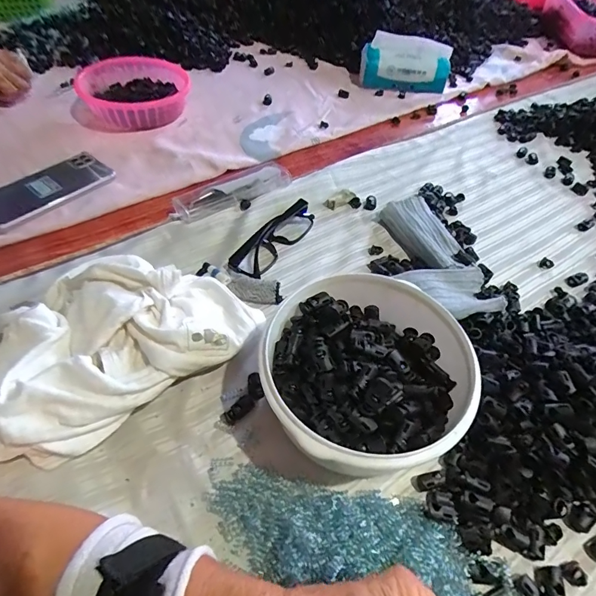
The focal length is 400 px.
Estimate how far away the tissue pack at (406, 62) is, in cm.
76.0
